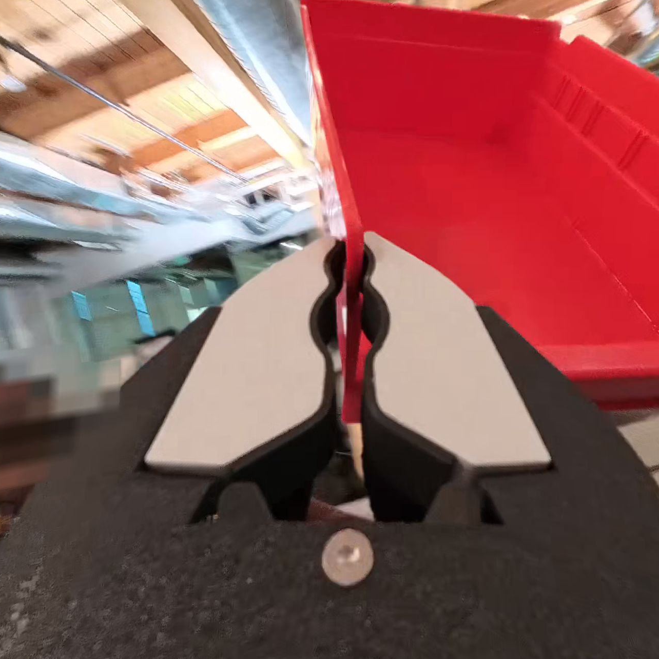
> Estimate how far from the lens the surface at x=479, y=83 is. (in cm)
31.3 cm or so.
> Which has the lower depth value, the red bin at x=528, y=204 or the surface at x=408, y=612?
The surface at x=408, y=612 is nearer the lens.
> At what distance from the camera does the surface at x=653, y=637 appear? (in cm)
The depth is 4.6 cm.
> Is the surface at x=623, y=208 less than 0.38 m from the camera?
yes
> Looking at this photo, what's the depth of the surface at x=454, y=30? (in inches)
11.2 in, roughly.
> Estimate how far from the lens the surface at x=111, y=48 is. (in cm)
Roughly 293.9 cm from the viewpoint.
